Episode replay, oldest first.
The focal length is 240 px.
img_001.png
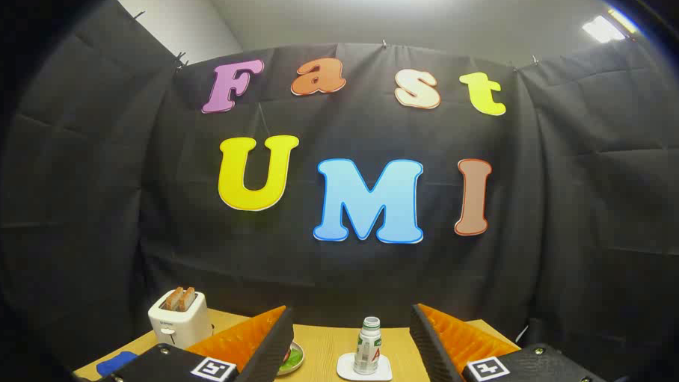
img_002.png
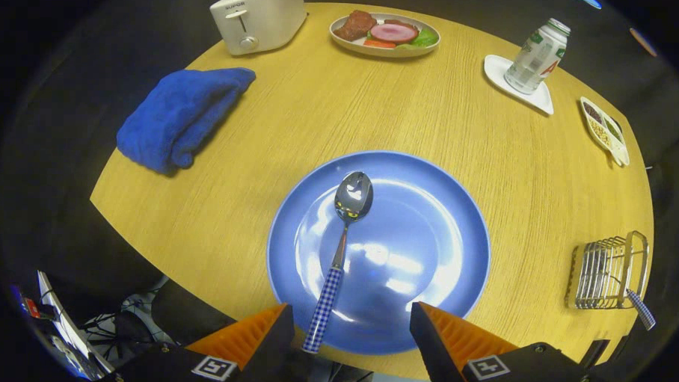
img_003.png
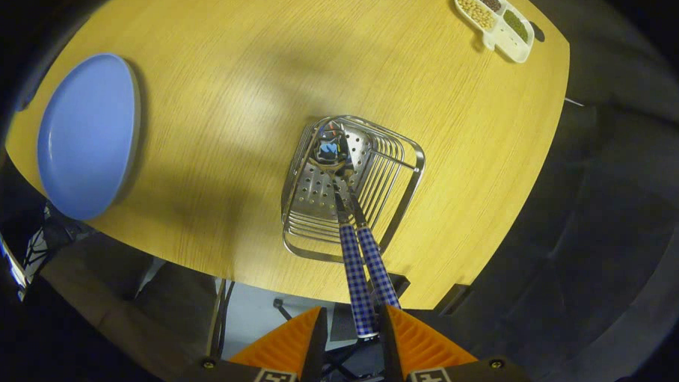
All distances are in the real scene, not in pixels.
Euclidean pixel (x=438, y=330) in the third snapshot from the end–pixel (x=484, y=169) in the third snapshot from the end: 78.4 centimetres
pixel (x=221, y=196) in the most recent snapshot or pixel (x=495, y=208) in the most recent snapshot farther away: pixel (x=495, y=208) in the most recent snapshot
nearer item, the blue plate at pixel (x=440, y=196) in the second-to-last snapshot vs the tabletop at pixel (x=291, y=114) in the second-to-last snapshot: the blue plate
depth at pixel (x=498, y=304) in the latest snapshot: 52.9 centimetres
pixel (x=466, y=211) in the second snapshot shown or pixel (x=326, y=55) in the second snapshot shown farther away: pixel (x=326, y=55) in the second snapshot shown
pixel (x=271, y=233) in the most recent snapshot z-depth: 26.1 centimetres
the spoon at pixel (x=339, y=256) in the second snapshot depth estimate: 21.5 centimetres
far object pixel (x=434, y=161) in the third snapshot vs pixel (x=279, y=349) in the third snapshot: pixel (x=434, y=161) in the third snapshot
